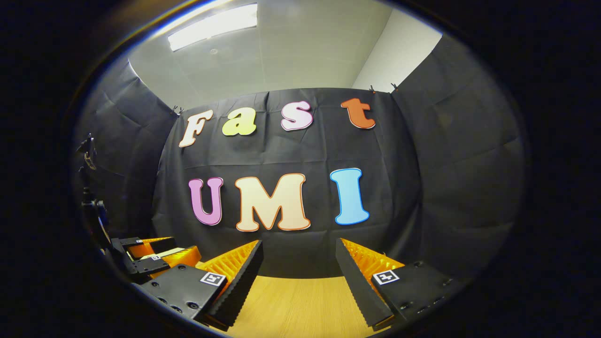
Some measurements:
Using depth, how far is pixel 418,159 from pixel 290,261? Report lengths in centimeters. 100 centimetres
Are the camera and pixel 354,159 separated by more than 100 centimetres? Reply YES or NO. NO
Is pixel 179,138 nearer to the camera than pixel 228,194, or the other way round? Pixel 228,194
what is distance of pixel 210,222 to the camera
Report lengths in centimeters. 67 centimetres
Let me know the depth of pixel 418,159. Report lengths in centimeters. 73 centimetres
the depth at pixel 290,261? Report lengths in centimeters. 64 centimetres
